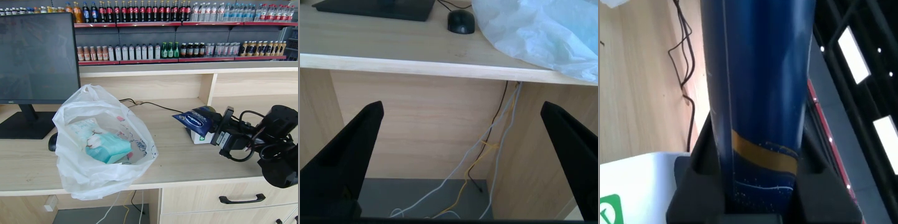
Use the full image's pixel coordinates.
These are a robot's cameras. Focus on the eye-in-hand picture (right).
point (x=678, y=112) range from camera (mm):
392
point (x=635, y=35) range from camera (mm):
296
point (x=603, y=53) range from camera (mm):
202
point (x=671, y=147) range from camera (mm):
312
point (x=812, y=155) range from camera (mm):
88
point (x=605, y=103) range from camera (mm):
185
